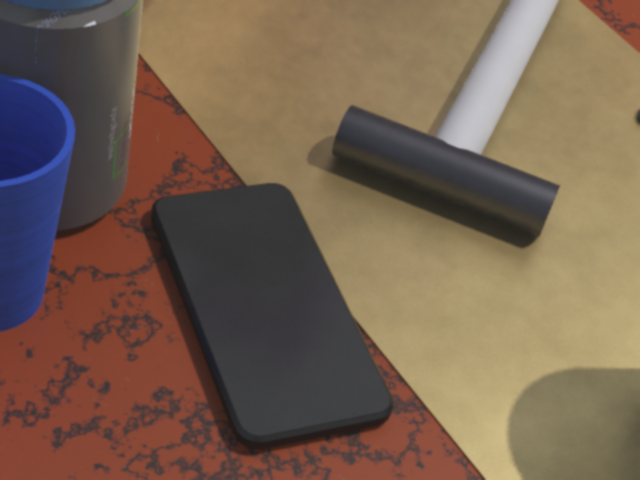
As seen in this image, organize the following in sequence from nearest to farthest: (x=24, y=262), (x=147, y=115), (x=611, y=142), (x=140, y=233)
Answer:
(x=24, y=262), (x=140, y=233), (x=147, y=115), (x=611, y=142)

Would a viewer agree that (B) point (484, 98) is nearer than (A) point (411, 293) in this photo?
No

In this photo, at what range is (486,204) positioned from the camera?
0.652 metres

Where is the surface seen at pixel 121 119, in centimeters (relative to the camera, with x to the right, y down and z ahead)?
(-8.6, -5.2, 58.6)

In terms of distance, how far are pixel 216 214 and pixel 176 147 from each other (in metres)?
0.059

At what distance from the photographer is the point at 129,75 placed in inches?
22.59

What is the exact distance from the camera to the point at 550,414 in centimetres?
58.4

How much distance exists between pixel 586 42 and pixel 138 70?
0.872 ft

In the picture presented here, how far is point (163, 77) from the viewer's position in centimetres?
70.2

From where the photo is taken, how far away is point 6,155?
561 mm

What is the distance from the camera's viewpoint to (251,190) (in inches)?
25.20

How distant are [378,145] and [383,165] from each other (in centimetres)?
1.0

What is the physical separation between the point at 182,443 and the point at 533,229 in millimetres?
211

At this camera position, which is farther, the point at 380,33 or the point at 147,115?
the point at 380,33

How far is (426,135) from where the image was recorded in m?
0.663

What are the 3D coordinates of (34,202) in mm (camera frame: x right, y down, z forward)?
(-108, -14, 513)

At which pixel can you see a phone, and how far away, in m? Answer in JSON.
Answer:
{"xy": [269, 316], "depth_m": 0.586}

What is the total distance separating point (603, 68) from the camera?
0.774m
